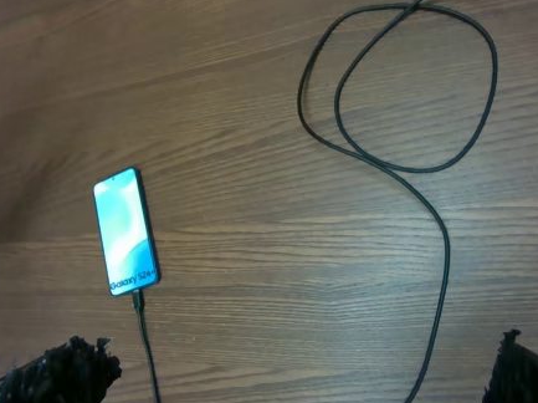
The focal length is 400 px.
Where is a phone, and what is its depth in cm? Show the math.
Location: (128, 249)
Edges: (114, 174), (135, 288)
Span in the image = √((135 - 114)² + (288 - 174)²) = 116 px
Real span ≈ 15.5 cm
Distance from the camera = focal length · real span / span in the image = 400 · 15.5 / 116 = 53.4 cm
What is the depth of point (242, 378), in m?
0.451
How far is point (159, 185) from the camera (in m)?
0.525
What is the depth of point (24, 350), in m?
0.560
